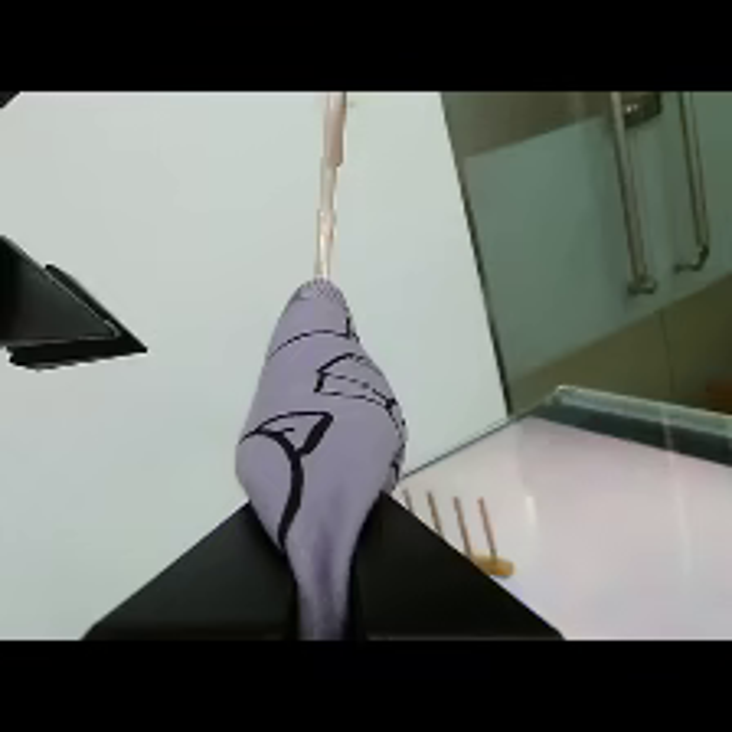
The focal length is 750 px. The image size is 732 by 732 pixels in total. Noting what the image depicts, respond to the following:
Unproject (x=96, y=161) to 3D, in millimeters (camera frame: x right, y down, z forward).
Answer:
(-297, -326, 1006)

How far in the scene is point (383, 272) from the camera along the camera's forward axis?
1278 millimetres

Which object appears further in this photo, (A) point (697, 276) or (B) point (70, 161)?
(A) point (697, 276)

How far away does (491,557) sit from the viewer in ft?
3.351

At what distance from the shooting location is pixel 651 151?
218.4 centimetres

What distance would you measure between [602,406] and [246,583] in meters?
1.421

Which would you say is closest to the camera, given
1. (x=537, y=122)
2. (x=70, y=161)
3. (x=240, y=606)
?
(x=240, y=606)

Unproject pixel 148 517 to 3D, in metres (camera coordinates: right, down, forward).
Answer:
(-0.259, 0.175, 1.150)

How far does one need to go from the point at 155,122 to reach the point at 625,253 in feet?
5.405

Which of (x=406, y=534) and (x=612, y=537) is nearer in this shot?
(x=406, y=534)

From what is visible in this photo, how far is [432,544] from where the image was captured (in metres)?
0.127

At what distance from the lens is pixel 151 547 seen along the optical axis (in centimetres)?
116.4

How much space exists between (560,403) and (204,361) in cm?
74.8

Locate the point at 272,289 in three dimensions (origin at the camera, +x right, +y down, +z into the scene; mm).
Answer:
(-70, -180, 1169)

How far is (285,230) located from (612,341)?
57.31 inches

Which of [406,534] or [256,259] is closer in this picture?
[406,534]

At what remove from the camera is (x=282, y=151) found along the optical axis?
1.127 m

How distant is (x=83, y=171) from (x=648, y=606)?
88.5 centimetres

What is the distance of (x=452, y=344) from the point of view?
4.523 feet

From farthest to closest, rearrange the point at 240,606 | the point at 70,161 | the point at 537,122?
1. the point at 537,122
2. the point at 70,161
3. the point at 240,606

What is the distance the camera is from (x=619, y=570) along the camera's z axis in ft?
3.028

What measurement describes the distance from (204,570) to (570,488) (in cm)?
112.0

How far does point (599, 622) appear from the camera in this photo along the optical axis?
83.9 cm
